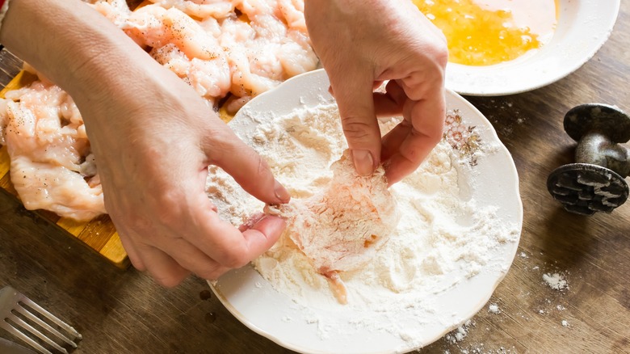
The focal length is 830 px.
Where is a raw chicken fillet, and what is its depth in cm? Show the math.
Location: (342, 222)
Edge pixels: (311, 263), (382, 167)
Apparent span = sqrt((382 - 311)^2 + (263 - 167)^2) = 119 px
True span ≈ 7.5 cm
Distance from the camera = focal length * true span / apparent span = 830 * 7.5 / 119 = 52.3 cm
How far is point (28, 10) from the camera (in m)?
0.46
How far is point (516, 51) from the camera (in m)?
0.67
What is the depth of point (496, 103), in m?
0.63
